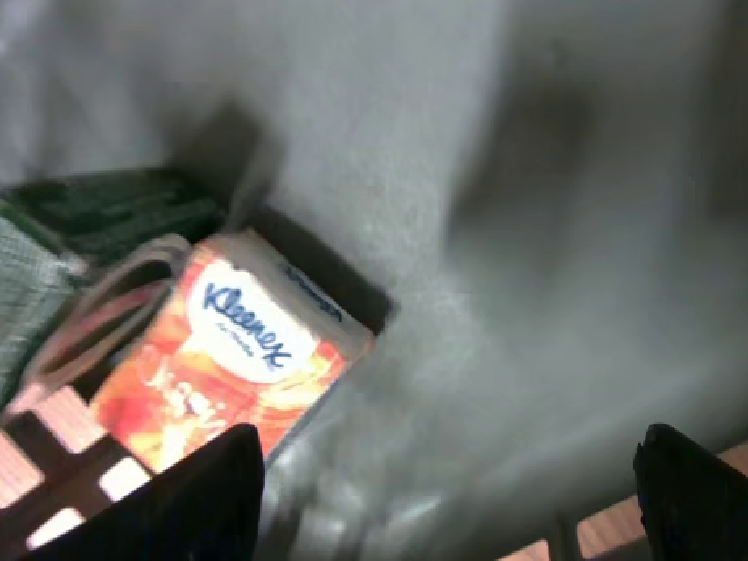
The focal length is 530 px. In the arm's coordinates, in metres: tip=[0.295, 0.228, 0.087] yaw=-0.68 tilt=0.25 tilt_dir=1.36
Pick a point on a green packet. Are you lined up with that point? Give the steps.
Green packet: at (47, 230)
Going straight down, the gripper lands at: (467, 329)
Offset right in the picture ~ -0.081 m
Offset up in the picture ~ 0.038 m
Picture right, in the arm's axes = (cos(yaw), sin(yaw)) = (cos(-0.68), sin(-0.68)) = (0.778, -0.629)
Picture up, in the arm's axes = (-sin(yaw), cos(yaw)) = (0.629, 0.778)
Move = offset right * picture right + offset up * picture up = -0.081 * (0.778, -0.629) + 0.038 * (0.629, 0.778) = (-0.039, 0.081) m
New position = tip + move = (0.295, 0.228) + (-0.039, 0.081) = (0.256, 0.309) m
Length of the move = sqrt((-0.039)**2 + 0.081**2) = 0.090 m
Lined up (within 0.02 m)? 0.090 >= 0.02, so no
